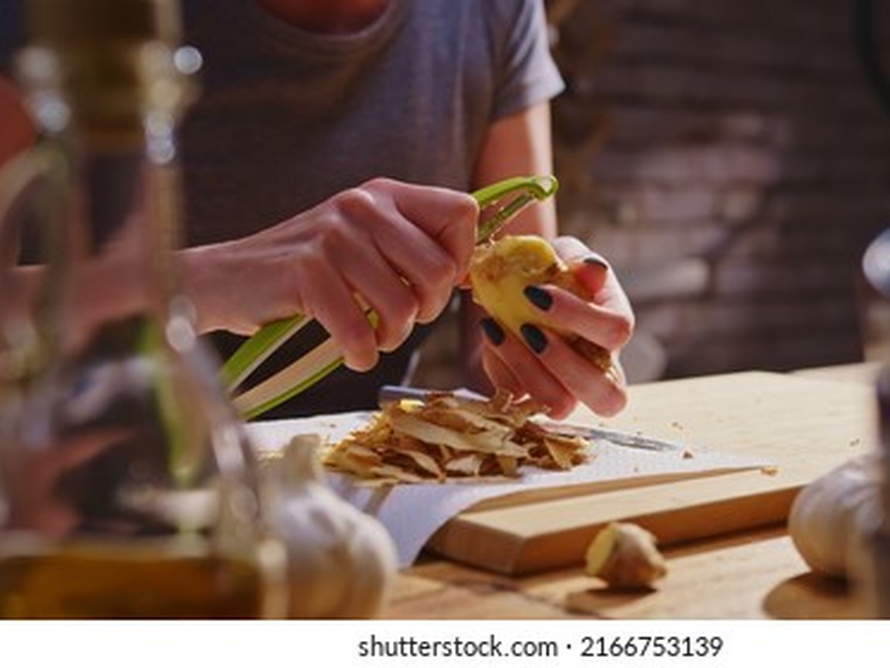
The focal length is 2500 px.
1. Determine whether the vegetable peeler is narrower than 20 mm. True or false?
false
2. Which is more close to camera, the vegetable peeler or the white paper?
The white paper is in front.
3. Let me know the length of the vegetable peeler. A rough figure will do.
It's about 204 mm long.
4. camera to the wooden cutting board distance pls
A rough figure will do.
The wooden cutting board sits about 1124 mm away.
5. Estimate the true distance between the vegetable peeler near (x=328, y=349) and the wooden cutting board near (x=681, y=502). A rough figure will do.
Straight line: 250 mm.
